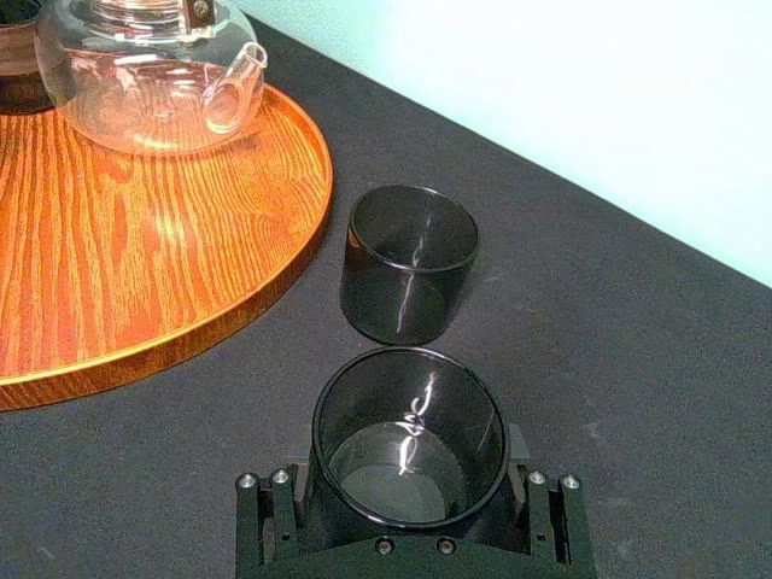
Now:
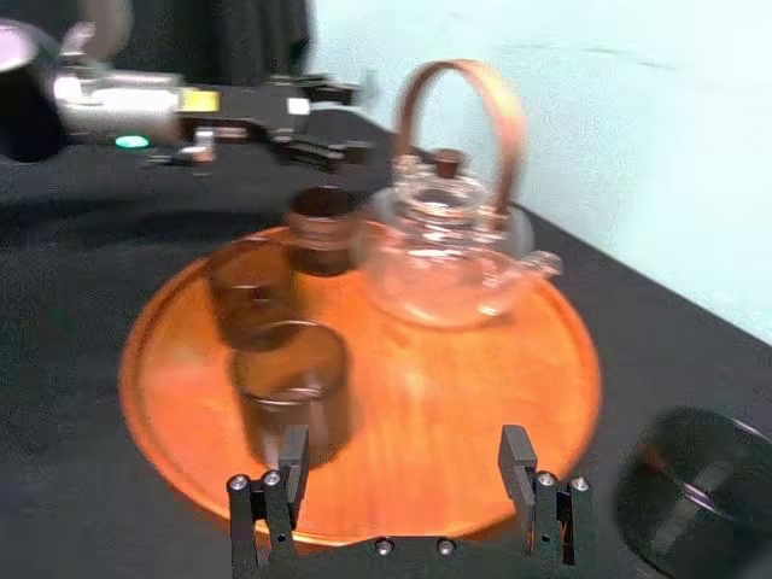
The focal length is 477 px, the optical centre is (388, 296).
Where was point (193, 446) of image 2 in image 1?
out of view
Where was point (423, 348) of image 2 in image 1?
[150, 179]
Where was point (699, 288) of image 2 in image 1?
[446, 102]
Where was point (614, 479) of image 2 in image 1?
[344, 273]
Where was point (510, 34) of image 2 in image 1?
out of view
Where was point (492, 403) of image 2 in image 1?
[225, 223]
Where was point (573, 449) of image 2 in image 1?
[297, 248]
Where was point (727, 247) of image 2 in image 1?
[463, 54]
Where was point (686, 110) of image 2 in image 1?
out of view
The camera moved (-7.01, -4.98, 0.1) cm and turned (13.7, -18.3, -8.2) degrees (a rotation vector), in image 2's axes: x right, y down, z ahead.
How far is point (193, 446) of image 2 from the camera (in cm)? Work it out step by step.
In image 1: out of view, so can't triangulate
Estimated depth ≈ 28.1 cm
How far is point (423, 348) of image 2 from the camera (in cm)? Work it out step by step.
In image 1: (150, 179)
Lens distortion: small
With the camera's turn undone = (150, 179) rotated by (-13.7, 18.3, 8.2) degrees = (332, 283)
Parallax in x = 332 − 423 = -91 px
Pixels from centre = 332 − 388 = -56 px
Depth = (focal length × move right − pixels from centre × move ahead) / parallax = (477 × (-7.01) − (-56) × 0.1) / (-91) = (-3343.77 − (-5.6)) / (-91) = -3338.17 / (-91) = 36.7 cm
